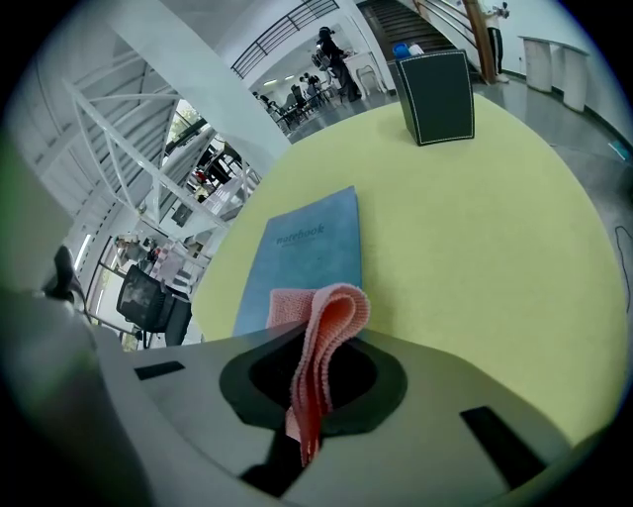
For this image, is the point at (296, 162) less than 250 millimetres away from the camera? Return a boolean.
False
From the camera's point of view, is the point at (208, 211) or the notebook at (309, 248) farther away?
point at (208, 211)
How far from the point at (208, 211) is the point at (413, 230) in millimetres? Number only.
974
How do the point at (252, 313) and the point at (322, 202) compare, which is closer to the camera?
point at (252, 313)
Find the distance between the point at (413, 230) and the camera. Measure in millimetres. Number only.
118
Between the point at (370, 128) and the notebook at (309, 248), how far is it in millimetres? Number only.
298
